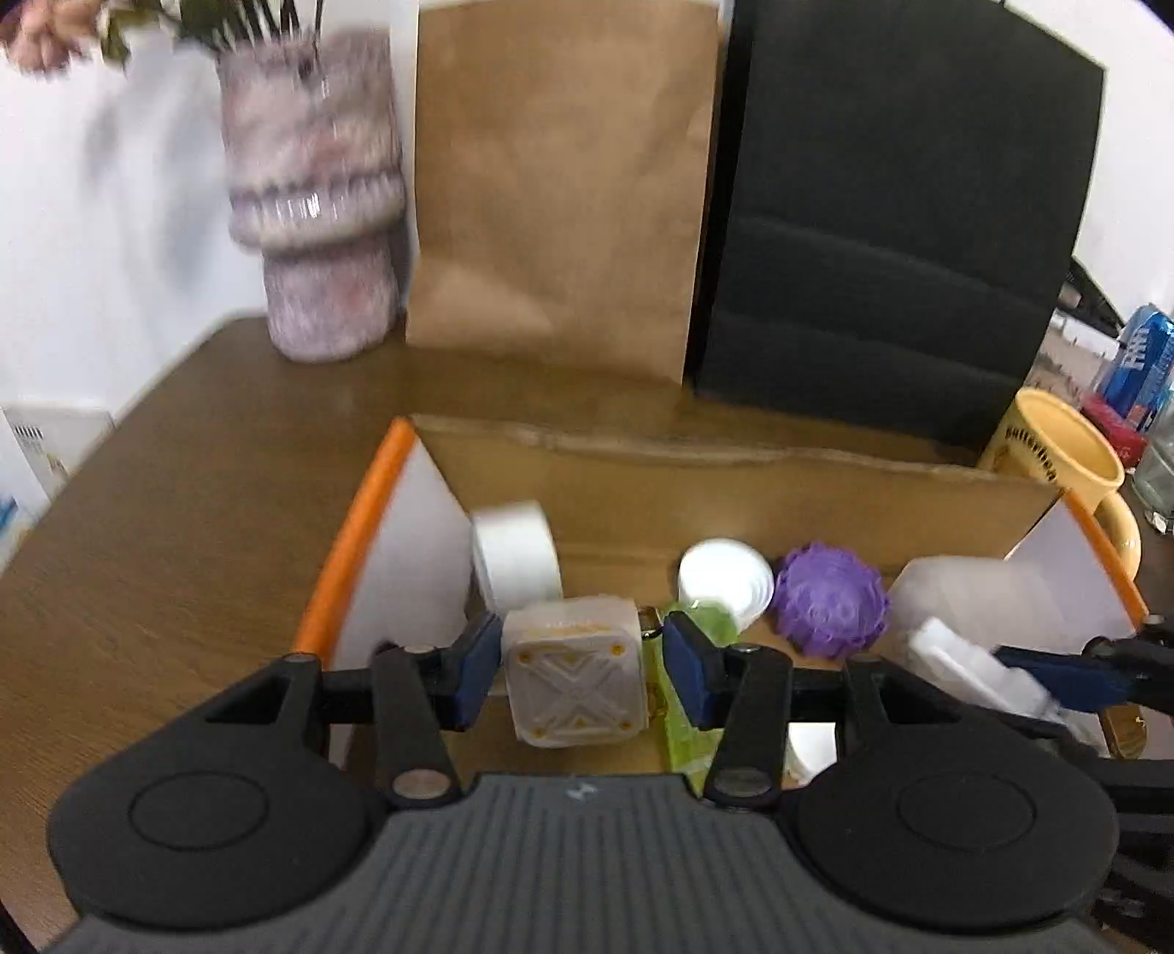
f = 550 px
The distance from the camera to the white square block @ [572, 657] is 0.13 m.
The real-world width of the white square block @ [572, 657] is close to 0.03 m.
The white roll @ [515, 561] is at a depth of 0.19 m.
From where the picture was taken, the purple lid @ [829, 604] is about 0.21 m away.
